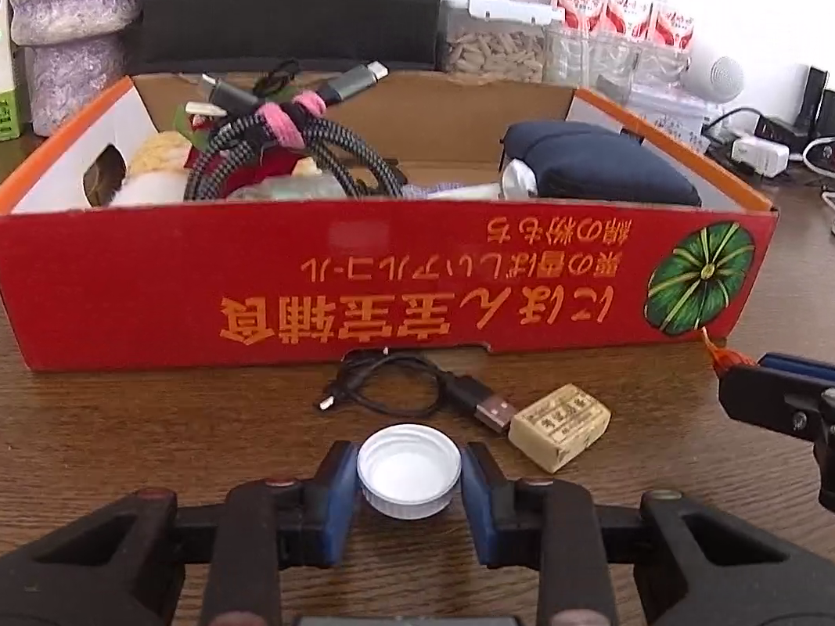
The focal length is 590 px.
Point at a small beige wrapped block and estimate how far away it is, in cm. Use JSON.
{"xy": [561, 437], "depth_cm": 18.6}
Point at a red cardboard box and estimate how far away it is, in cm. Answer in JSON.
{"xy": [338, 290], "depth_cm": 20.4}
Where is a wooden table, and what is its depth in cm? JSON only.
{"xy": [25, 431], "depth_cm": 17.7}
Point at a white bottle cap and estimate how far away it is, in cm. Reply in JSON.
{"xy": [410, 478], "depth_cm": 14.7}
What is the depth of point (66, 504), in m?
0.155
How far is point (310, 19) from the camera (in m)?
0.444
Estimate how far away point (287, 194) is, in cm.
22.3
